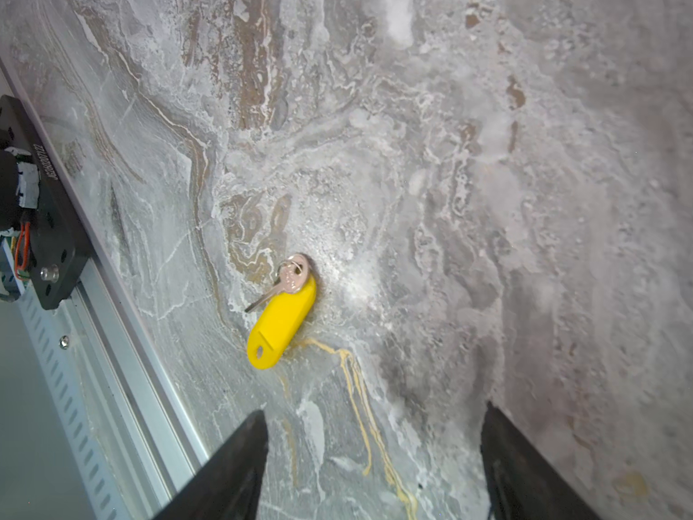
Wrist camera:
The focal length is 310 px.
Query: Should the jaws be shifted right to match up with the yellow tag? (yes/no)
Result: no
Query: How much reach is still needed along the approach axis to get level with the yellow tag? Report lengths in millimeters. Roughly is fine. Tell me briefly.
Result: The yellow tag is 50mm ahead.
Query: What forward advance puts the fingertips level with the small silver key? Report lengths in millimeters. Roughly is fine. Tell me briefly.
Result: It's 69mm.
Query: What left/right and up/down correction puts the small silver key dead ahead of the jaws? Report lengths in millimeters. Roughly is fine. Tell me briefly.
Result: 36mm to the left and 14mm up.
